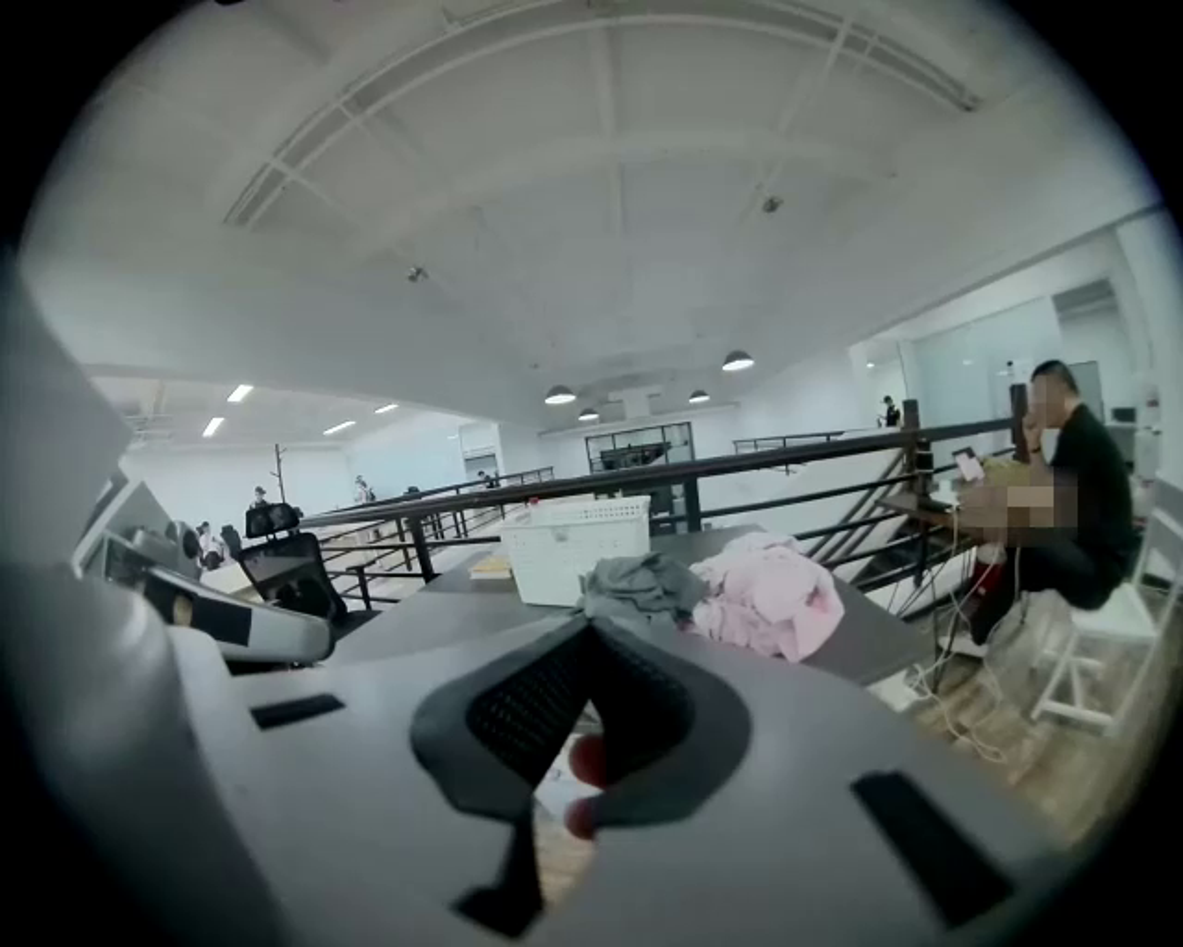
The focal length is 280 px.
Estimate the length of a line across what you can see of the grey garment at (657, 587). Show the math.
Actual size ≈ 21.0 cm
Edges: (582, 583), (706, 591)
Size in pixels = √((706 − 582)² + (591 − 583)²) = 124 px
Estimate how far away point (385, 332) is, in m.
2.44
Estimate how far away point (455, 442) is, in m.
5.67
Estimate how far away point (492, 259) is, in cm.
265.1
